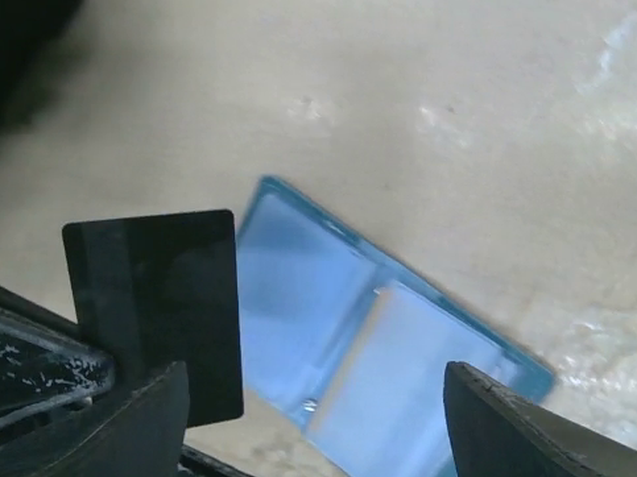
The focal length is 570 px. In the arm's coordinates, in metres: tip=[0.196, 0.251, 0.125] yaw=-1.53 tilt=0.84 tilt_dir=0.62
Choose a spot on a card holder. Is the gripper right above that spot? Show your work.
Card holder: at (355, 331)
Spot straight below the gripper: (450, 311)
Gap right in the image ≈ -0.044 m
Gap up in the image ≈ -0.013 m
Image right, in the arm's axes = (cos(yaw), sin(yaw)) = (cos(-1.53), sin(-1.53)) = (0.041, -0.999)
Image up, in the arm's axes = (-sin(yaw), cos(yaw)) = (0.999, 0.041)
Move = gap right * image right + gap up * image up = -0.044 * (0.041, -0.999) + (-0.013) * (0.999, 0.041) = (-0.015, 0.043) m
New position = tip + move = (0.196, 0.251) + (-0.015, 0.043) = (0.181, 0.294) m
Distance to move = sqrt((-0.015)^2 + 0.043^2) = 0.046 m
Lined up (within 0.02 m)? 0.046 >= 0.02, so no
